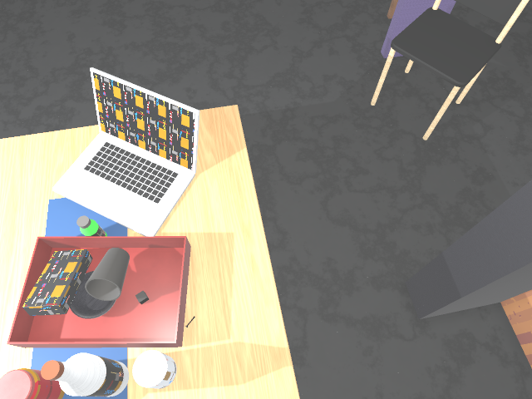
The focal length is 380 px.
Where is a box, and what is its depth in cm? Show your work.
Location: (58, 283)
Opposite edges: (41, 314), (79, 249)
Apparent size = √((79 − 41)² + (314 − 249)²) = 75 px
True size ≈ 17.4 cm
Depth = focal length × true size ÷ apparent size = 380 × 17.4 ÷ 75 = 88.2 cm
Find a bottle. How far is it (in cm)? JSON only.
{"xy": [87, 375], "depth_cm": 71.3}
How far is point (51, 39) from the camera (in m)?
2.624
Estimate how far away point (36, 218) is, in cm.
109.1
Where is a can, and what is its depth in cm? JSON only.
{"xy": [154, 370], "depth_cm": 81.2}
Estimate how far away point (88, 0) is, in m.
2.817
